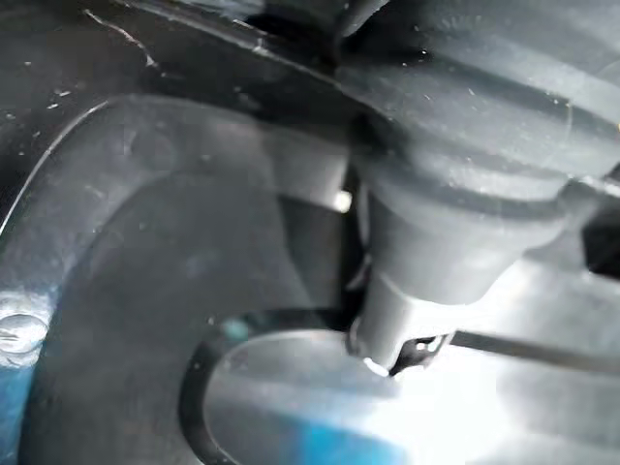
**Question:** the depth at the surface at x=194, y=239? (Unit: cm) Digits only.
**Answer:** 11.0

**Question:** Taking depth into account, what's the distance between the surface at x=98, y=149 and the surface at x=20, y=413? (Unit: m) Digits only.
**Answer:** 0.107

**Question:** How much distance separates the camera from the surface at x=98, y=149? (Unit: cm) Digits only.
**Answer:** 10.2

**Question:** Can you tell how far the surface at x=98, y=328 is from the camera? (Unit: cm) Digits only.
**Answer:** 10.6

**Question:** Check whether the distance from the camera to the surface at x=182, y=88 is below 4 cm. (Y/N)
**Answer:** N

